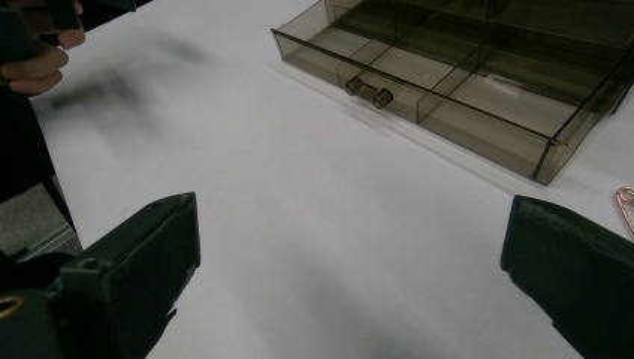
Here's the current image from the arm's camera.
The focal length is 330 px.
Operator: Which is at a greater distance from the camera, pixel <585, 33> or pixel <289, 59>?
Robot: pixel <289, 59>
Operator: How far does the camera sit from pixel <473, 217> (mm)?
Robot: 161
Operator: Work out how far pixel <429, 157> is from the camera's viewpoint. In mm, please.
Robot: 190
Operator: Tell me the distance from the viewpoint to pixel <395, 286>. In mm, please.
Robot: 149
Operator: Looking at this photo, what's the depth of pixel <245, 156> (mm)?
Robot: 228
